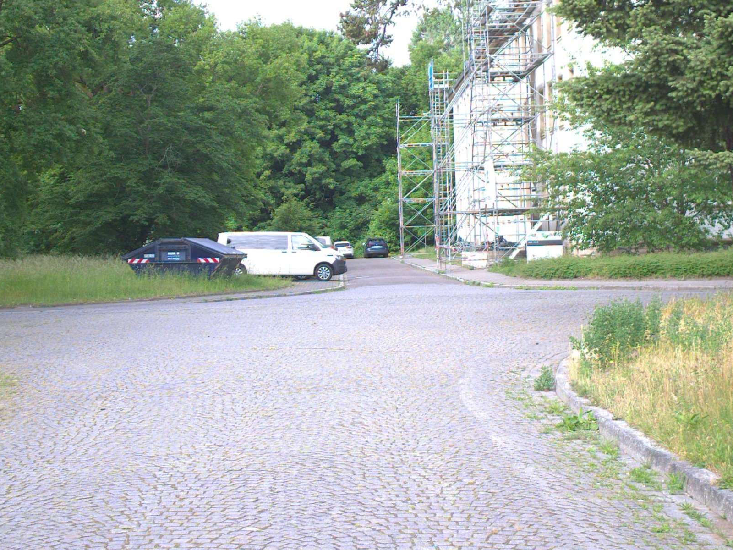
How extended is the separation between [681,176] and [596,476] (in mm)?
37564

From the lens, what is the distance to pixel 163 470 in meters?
10.8

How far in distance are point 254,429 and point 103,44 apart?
50705mm

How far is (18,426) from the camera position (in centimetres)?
1441

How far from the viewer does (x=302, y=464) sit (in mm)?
10820

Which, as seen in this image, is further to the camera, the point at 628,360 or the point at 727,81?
the point at 727,81

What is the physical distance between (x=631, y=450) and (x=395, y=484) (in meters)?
2.81

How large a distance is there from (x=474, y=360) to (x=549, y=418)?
543 centimetres

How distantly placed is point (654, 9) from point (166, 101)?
59215 millimetres

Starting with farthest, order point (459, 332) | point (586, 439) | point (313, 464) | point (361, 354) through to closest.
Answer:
point (459, 332), point (361, 354), point (586, 439), point (313, 464)

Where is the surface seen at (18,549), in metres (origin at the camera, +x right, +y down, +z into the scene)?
(-1.78, 1.40, 8.02)

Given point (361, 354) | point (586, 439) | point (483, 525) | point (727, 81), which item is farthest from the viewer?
point (361, 354)

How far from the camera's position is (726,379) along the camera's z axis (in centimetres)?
1230

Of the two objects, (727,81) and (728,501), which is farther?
(727,81)

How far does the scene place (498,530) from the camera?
8343mm

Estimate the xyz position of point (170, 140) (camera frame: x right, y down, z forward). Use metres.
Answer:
(-9.88, -6.73, 78.76)

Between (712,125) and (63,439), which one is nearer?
(63,439)

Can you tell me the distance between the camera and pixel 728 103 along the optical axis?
20.4 meters

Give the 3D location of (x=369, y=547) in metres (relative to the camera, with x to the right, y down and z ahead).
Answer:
(0.01, 1.36, 7.90)

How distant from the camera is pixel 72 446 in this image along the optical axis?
12.6 metres

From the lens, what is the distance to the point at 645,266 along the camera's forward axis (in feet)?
150

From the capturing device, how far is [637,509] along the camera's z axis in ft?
29.7

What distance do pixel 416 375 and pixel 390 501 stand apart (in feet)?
27.7
